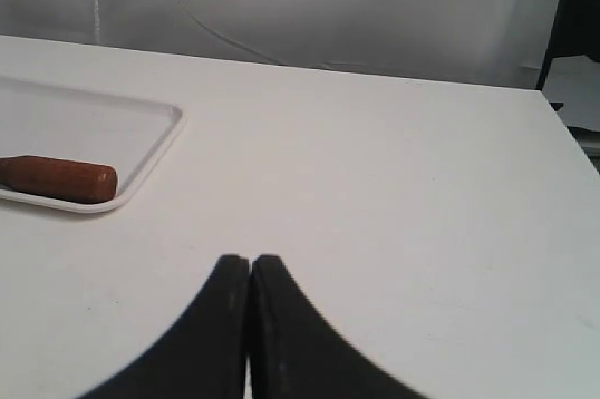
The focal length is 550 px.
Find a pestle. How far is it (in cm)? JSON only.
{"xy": [25, 173], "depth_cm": 43.7}
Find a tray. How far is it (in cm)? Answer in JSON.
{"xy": [31, 109], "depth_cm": 57.3}
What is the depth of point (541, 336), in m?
0.359
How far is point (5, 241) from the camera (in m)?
0.399
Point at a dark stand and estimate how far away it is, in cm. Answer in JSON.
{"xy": [573, 25], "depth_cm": 77.1}
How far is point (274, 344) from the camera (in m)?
0.079
